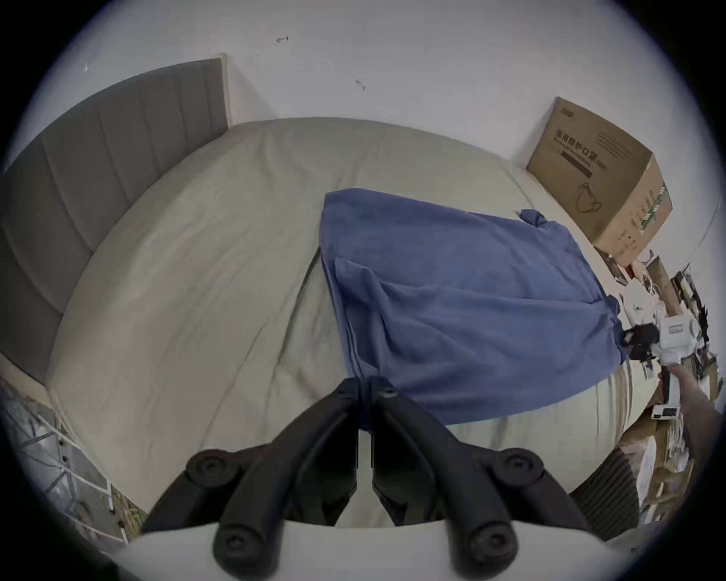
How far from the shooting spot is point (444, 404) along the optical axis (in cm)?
16.4

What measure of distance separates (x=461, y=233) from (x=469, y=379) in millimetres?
206

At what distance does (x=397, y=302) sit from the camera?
0.210m

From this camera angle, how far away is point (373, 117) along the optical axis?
72.3cm

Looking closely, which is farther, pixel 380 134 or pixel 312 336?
pixel 380 134

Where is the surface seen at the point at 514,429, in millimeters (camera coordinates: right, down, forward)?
(159, 145, 158)

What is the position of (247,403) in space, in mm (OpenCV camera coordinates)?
(-99, 96, 152)

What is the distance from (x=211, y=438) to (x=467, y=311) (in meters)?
0.283

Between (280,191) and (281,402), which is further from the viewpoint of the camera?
(280,191)

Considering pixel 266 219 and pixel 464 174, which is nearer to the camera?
pixel 266 219

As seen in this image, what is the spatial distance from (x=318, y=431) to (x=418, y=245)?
0.240m

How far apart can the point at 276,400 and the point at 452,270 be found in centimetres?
23.3

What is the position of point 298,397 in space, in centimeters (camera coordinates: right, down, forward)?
(-5.5, 8.9, 16.2)

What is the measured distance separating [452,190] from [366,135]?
0.371 meters

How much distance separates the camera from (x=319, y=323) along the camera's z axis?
203 millimetres

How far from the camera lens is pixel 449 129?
29.02 inches

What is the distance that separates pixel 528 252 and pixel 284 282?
0.388m

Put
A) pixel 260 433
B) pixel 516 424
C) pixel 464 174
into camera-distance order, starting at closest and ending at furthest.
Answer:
1. pixel 260 433
2. pixel 516 424
3. pixel 464 174

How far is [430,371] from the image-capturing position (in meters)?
0.176

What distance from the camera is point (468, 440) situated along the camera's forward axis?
152 mm

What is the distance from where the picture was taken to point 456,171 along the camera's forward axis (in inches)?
19.11

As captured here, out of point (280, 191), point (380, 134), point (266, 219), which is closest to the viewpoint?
point (266, 219)

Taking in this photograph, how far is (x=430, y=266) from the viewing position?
0.244 metres
